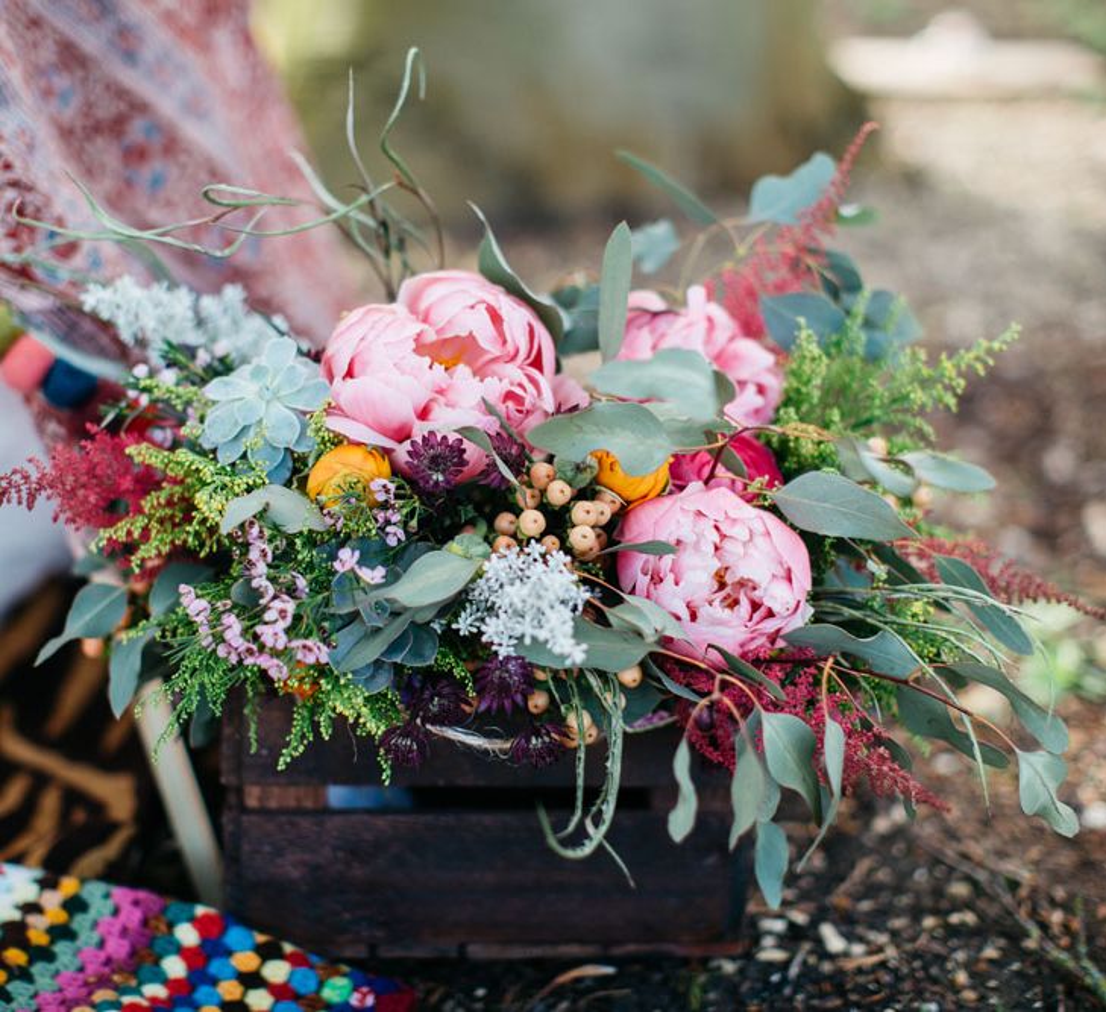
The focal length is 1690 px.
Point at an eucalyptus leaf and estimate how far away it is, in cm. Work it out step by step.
Position in the image: (838, 509)
Endpoints: (774, 490), (914, 533)
Span in the image = sqrt((914 - 774)**2 + (533 - 490)**2) = 146 px
Actual span ~ 7.7 cm
Depth = focal length * actual span / span in the image = 1690 * 7.7 / 146 = 89.1 cm
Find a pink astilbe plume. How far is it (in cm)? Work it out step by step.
Position in the image: (809, 712)
Endpoints: (663, 663), (945, 806)
Span in the image = sqrt((945 - 663)**2 + (806 - 663)**2) = 316 px
Actual span ~ 16.7 cm
Depth = focal length * actual span / span in the image = 1690 * 16.7 / 316 = 89.3 cm
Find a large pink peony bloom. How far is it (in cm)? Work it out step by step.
Position in the image: (437, 361)
Endpoints: (328, 380), (553, 343)
Span in the image = sqrt((553 - 328)**2 + (380 - 343)**2) = 228 px
Actual span ~ 12.3 cm
Depth = focal length * actual span / span in the image = 1690 * 12.3 / 228 = 91.2 cm
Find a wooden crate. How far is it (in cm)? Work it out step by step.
Position in the image: (468, 853)
Endpoints: (226, 830), (745, 880)
Span in the image = sqrt((745 - 226)**2 + (880 - 830)**2) = 521 px
Actual span ~ 31.7 cm
Depth = focal length * actual span / span in the image = 1690 * 31.7 / 521 = 102.8 cm
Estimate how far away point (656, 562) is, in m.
0.889
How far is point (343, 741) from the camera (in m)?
0.977
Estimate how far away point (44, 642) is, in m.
1.319
